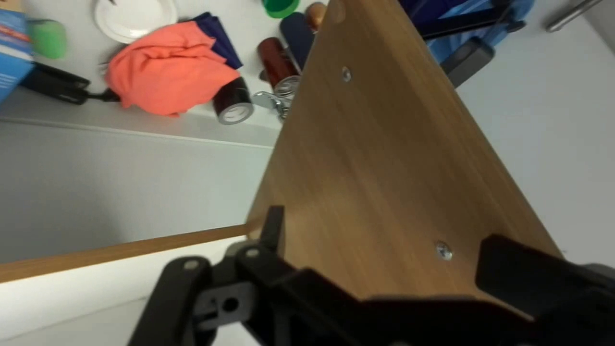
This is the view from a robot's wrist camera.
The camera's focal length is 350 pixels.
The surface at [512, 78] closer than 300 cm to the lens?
Yes.

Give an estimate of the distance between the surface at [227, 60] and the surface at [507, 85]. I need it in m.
0.922 m.

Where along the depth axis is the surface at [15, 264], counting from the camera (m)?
0.327 m.

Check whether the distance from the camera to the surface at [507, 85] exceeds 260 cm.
No.

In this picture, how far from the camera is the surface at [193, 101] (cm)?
108.3 cm.

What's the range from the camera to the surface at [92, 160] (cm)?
79.9 cm.

